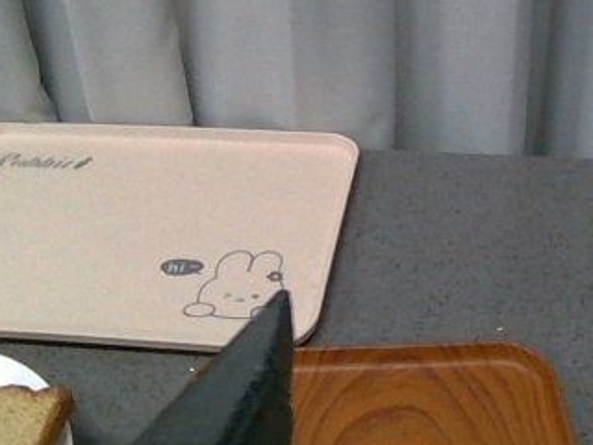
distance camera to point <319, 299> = 51 centimetres
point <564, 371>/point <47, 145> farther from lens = point <47, 145>
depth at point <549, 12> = 61 centimetres
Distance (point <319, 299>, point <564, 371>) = 17 centimetres
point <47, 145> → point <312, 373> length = 40 centimetres
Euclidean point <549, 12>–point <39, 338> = 47 centimetres
